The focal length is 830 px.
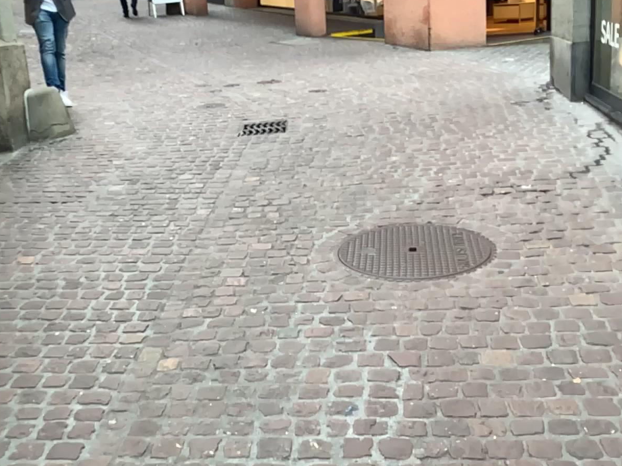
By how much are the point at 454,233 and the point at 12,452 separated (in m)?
2.32

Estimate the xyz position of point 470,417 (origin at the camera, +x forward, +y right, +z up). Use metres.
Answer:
(2.53, 0.47, -0.55)

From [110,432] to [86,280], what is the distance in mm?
1315

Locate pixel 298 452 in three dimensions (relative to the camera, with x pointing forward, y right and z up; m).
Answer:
(2.43, -0.04, -0.64)

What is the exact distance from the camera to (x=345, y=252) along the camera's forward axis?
3920 millimetres

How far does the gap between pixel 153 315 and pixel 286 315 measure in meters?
0.55

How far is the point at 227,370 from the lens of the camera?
291 centimetres

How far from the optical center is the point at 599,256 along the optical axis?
3.61 metres

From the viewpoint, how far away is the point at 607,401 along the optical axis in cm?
255

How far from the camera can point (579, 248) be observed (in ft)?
12.2

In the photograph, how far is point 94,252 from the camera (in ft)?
13.4

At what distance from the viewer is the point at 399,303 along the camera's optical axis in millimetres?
3332

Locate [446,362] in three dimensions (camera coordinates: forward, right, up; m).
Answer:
(2.86, 0.45, -0.43)

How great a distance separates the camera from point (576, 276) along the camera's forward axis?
11.3 ft

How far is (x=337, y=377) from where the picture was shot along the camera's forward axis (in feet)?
9.22
